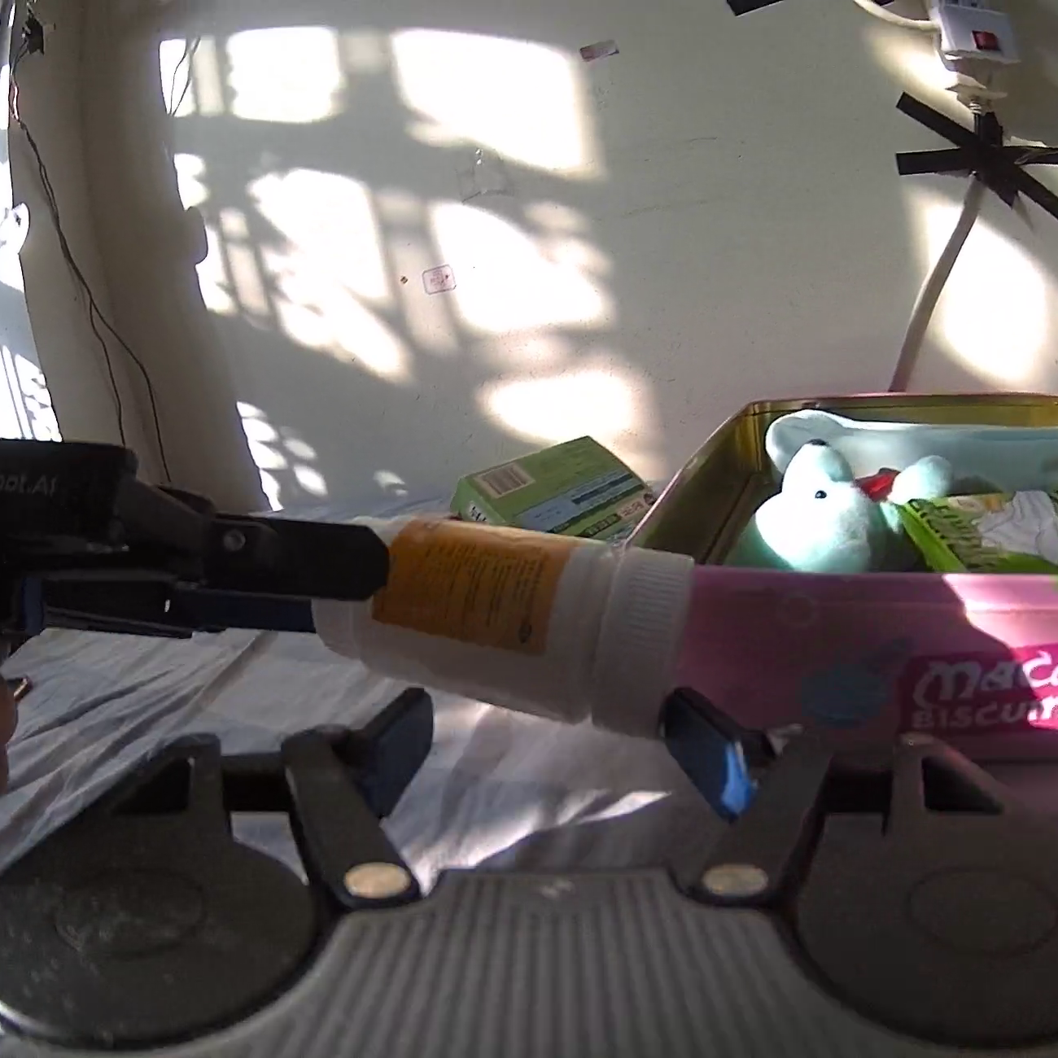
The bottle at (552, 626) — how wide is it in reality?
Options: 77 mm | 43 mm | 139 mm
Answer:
43 mm
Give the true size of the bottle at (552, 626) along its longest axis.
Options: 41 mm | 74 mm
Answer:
74 mm
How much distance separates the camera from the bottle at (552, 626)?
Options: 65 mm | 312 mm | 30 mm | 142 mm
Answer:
142 mm
